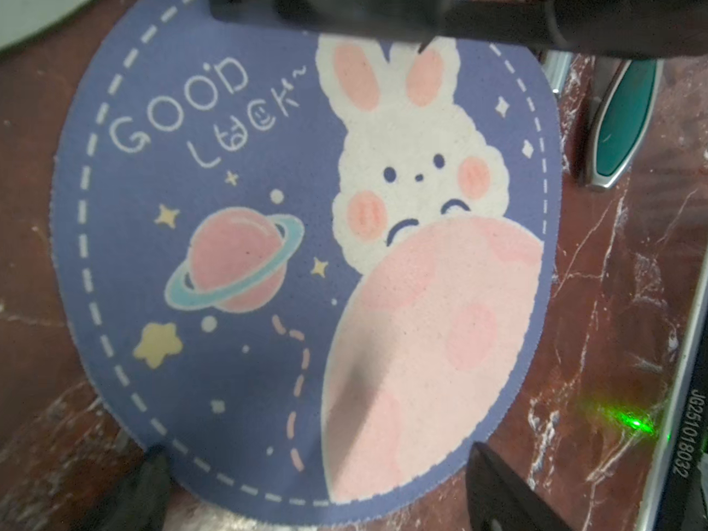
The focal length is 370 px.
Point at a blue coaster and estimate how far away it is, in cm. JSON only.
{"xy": [305, 191], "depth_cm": 11.5}
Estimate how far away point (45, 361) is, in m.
0.089
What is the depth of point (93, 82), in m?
0.094
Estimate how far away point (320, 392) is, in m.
0.115
